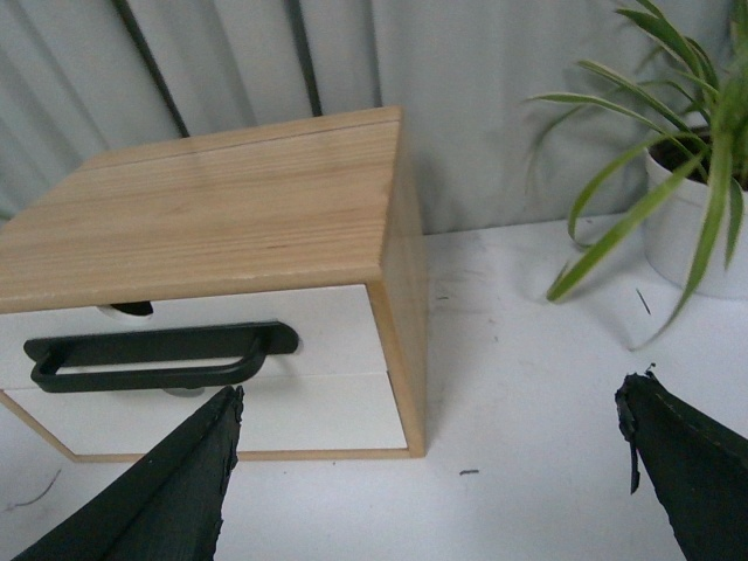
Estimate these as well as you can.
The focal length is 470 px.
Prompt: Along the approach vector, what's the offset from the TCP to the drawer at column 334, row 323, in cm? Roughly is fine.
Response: About 16 cm

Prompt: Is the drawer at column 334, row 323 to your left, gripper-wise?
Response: Yes

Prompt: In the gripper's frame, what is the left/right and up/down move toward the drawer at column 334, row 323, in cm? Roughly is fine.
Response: Left by 3 cm, down by 9 cm

